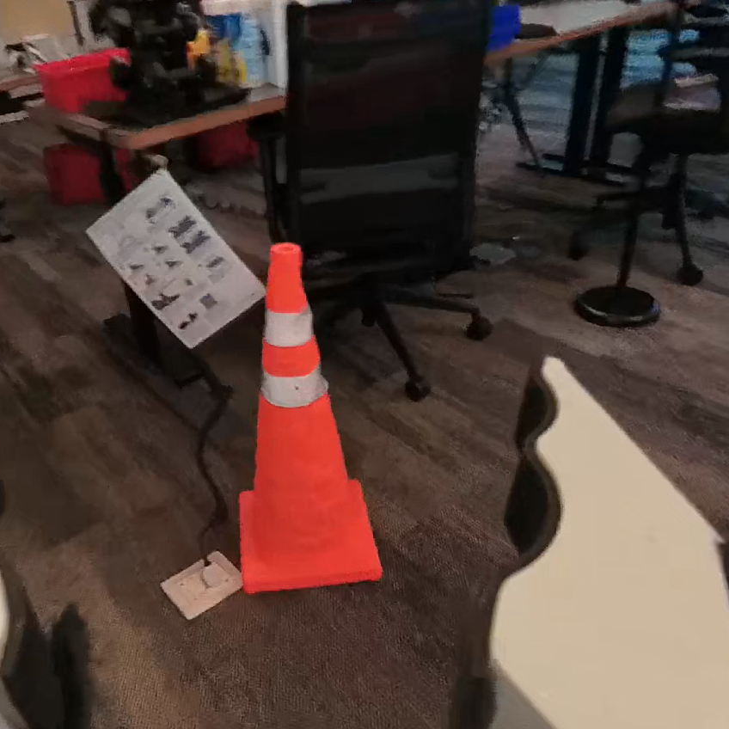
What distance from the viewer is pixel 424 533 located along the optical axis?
61.67 inches

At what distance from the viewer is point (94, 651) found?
1.27 m

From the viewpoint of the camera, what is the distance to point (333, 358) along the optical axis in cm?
220.2

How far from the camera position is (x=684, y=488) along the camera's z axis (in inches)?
66.54

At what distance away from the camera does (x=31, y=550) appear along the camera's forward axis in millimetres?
1493

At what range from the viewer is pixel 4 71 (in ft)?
10.24

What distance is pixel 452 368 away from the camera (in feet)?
7.04

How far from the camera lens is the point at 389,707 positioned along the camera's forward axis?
1.20 metres
